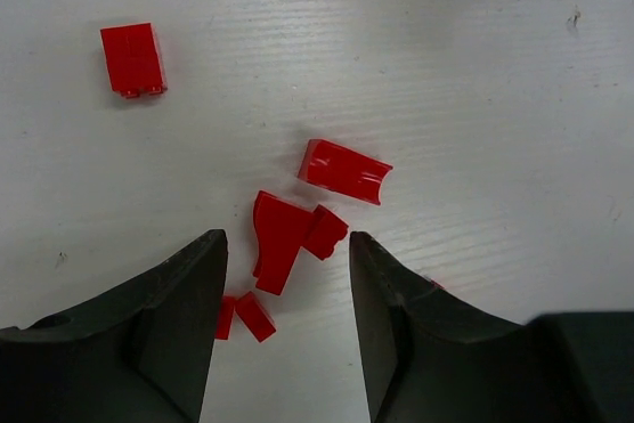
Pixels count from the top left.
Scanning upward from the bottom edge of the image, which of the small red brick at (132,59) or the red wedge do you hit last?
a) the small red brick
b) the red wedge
a
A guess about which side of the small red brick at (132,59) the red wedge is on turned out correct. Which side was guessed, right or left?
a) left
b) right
b
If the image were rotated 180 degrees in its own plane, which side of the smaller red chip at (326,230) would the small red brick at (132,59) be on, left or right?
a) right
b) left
a
